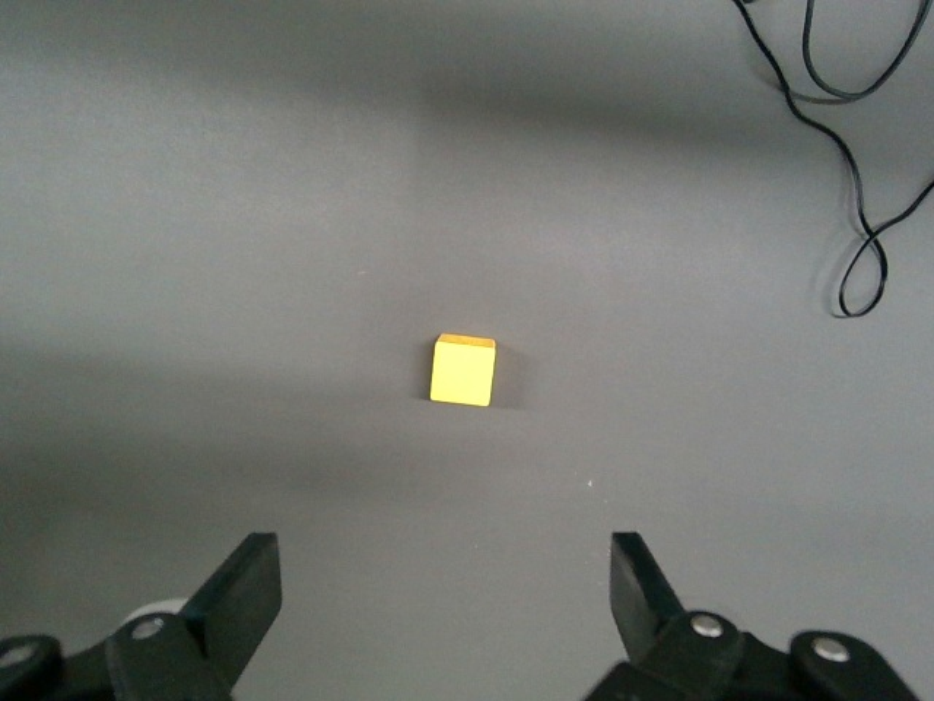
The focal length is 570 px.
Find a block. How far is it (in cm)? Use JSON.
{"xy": [464, 358], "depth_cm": 46.6}
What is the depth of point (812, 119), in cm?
47.7
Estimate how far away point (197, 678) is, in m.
0.085
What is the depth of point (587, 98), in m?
0.476
